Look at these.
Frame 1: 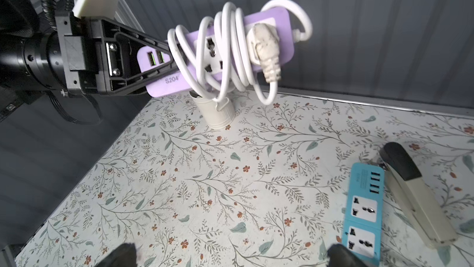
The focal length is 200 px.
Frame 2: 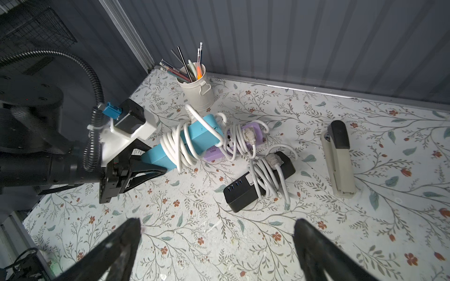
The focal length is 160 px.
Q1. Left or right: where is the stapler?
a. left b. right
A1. b. right

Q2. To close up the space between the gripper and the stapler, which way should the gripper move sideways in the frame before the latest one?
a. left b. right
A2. b. right

